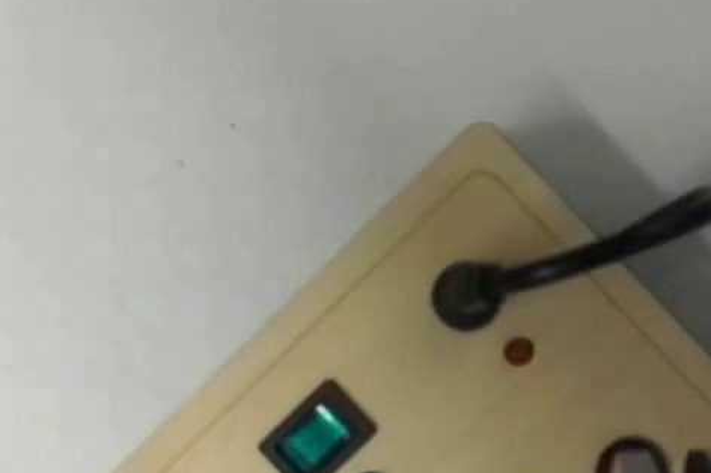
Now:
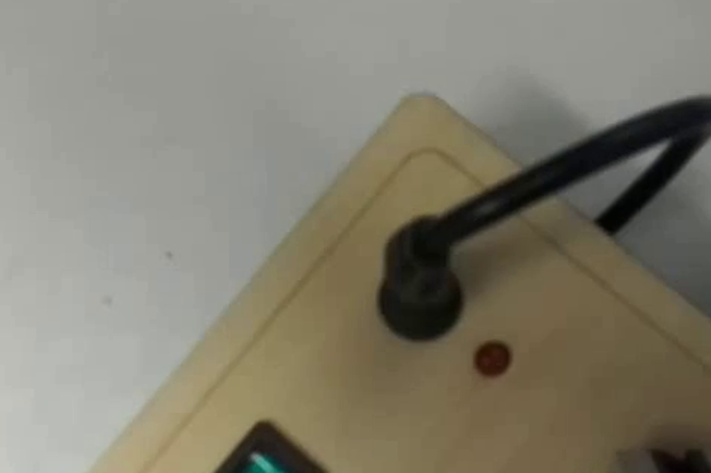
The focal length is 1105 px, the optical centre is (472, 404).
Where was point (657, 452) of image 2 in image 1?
moved
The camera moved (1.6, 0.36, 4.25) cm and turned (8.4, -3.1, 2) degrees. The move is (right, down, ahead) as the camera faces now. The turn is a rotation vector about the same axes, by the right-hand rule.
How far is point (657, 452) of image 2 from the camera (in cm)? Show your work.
In image 1: it moved, so can't triangulate
Depth by eye ≈ 17.0 cm
